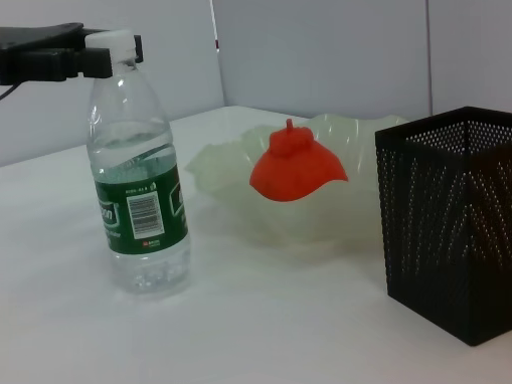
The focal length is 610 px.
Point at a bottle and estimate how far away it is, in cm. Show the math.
Pixel: (131, 150)
Edge pixels: (107, 32), (159, 290)
Span in pixels = √((159 − 107)² + (290 − 32)²) = 263 px
Physical span ≈ 17.7 cm
Depth = focal length × physical span ÷ span in pixels = 610 × 17.7 ÷ 263 = 41.1 cm
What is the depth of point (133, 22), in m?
0.940
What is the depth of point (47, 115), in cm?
90.8
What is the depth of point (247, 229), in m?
0.515
